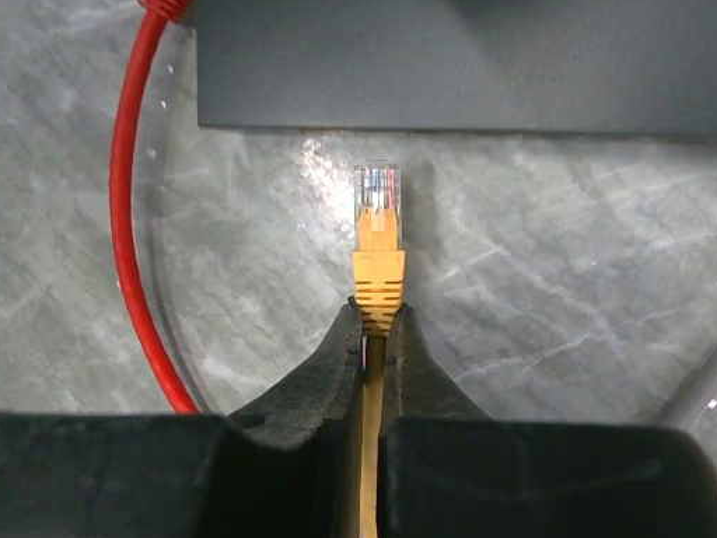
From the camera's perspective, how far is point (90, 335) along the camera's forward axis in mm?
192

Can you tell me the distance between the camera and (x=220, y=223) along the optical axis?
171 millimetres

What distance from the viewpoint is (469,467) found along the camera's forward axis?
0.106ft

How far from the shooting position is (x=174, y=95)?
16.8 centimetres

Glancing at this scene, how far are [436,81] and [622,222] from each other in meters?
0.06

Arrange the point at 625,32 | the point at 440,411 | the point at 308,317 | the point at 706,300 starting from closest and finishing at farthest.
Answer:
the point at 440,411 → the point at 625,32 → the point at 706,300 → the point at 308,317

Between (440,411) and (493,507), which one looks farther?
(440,411)

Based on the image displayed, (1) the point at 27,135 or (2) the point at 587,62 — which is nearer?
(2) the point at 587,62

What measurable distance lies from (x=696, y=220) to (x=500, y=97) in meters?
0.06

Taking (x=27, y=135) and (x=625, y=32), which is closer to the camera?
(x=625, y=32)

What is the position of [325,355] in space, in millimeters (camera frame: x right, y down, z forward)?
(-6, 16, 107)

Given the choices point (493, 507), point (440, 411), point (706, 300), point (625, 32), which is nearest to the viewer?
point (493, 507)

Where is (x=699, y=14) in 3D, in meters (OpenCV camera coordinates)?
(0.069, -0.052, 0.104)

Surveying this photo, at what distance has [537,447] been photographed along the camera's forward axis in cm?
3.3

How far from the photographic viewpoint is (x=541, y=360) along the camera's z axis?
150 mm

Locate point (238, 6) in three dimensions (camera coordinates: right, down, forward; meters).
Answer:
(-0.029, -0.063, 0.132)

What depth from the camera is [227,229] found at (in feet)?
0.56

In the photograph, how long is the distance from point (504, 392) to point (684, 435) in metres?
0.13

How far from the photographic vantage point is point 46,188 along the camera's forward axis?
0.19m

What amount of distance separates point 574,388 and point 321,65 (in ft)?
0.35

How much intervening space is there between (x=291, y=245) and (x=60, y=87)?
0.09 meters

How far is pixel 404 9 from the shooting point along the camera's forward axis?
0.12 meters

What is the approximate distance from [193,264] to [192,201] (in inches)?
0.77
